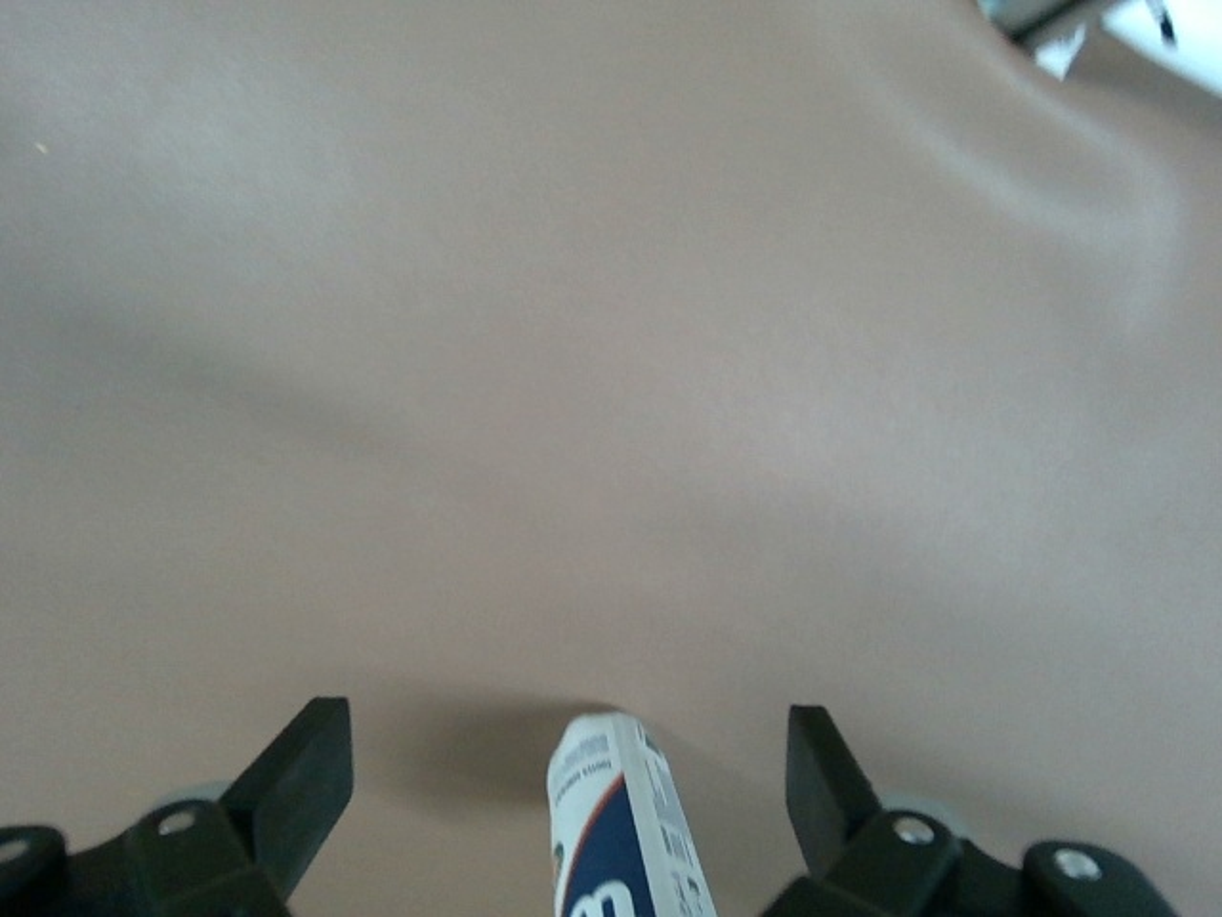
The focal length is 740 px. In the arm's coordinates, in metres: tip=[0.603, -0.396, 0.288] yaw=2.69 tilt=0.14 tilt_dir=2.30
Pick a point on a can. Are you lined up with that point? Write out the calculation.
Can: pixel (621, 824)
Where the gripper would land: (540, 504)
Error right in the image ≈ 0.032 m
Error up in the image ≈ -0.138 m
Image right, in the arm's axes = (cos(yaw), sin(yaw)) = (cos(2.69), sin(2.69)) = (-0.900, 0.436)
Image up, in the arm's axes = (-sin(yaw), cos(yaw)) = (-0.436, -0.900)
Move = error right × image right + error up × image up = 0.032 × (-0.900, 0.436) + (-0.138) × (-0.436, -0.900) = (0.031, 0.138) m
New position = tip + move = (0.603, -0.396) + (0.031, 0.138) = (0.634, -0.258) m
Length of the move = √(0.031² + 0.138²) = 0.141 m
Lined up (within 0.02 m)? 0.141 ≥ 0.02, so no
